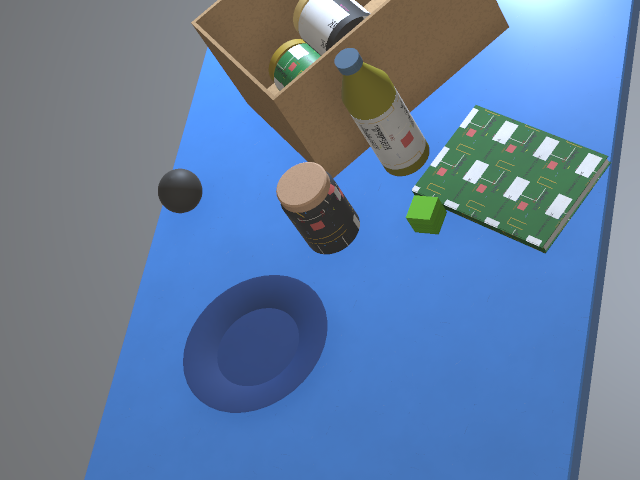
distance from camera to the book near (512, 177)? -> approx. 2.10 m
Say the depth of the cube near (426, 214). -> approx. 2.10 m
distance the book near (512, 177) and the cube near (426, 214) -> approx. 0.11 m
